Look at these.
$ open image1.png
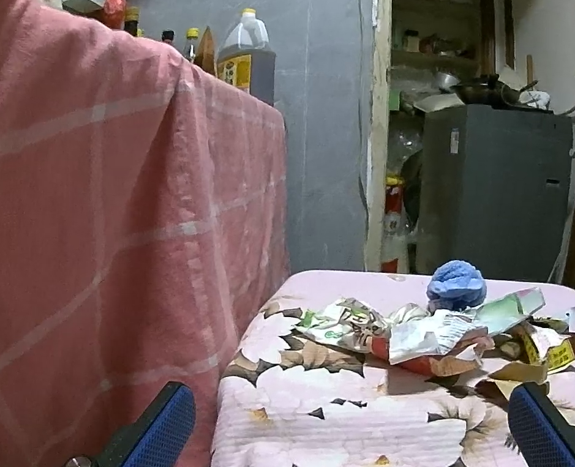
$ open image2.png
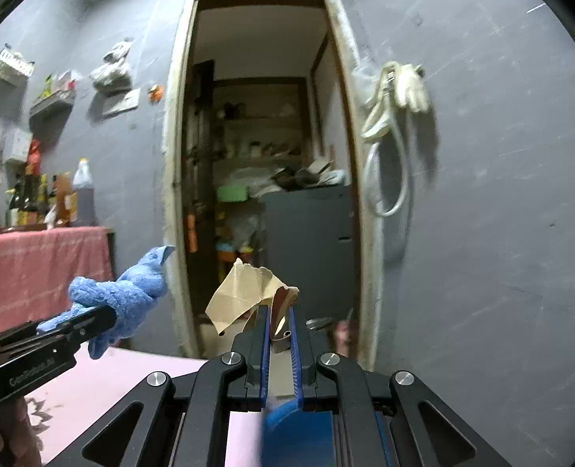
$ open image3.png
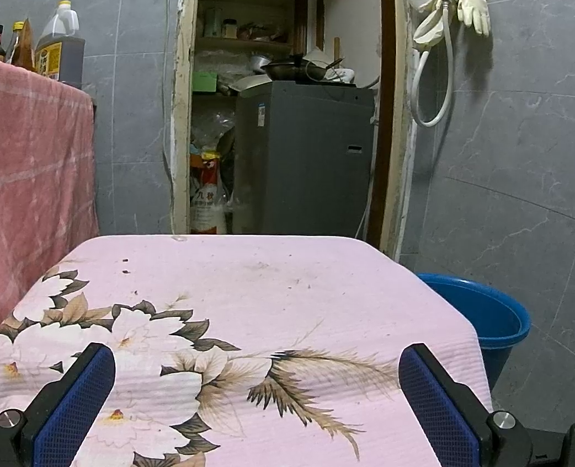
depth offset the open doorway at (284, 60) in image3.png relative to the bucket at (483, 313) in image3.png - 35.7 in.
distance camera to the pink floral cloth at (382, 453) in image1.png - 8.3 in.
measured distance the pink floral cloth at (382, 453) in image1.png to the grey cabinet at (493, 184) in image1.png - 50.0 in.
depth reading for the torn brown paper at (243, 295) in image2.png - 5.0 in.
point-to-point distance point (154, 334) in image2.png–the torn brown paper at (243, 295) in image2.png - 34.1 in.
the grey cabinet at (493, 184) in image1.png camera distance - 48.1 in.
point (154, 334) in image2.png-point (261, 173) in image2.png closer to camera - Point (154, 334) in image2.png.
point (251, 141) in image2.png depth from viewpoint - 81.7 in.
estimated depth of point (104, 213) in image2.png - 28.0 in.
